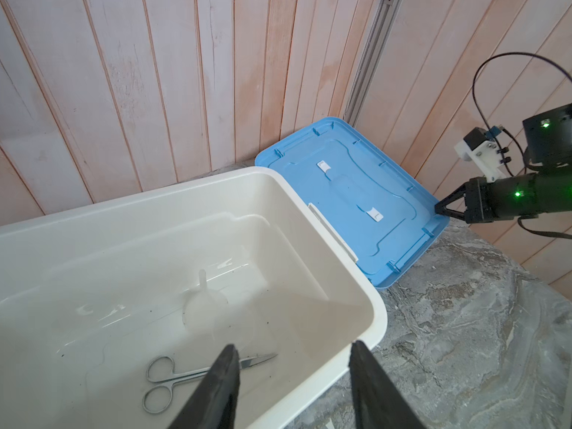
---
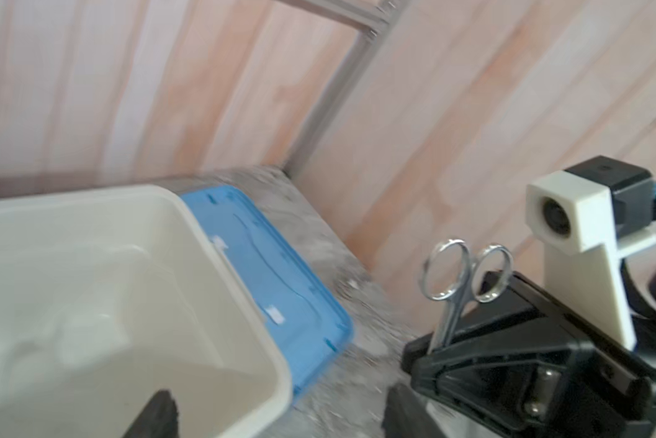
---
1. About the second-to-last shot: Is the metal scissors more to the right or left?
Left
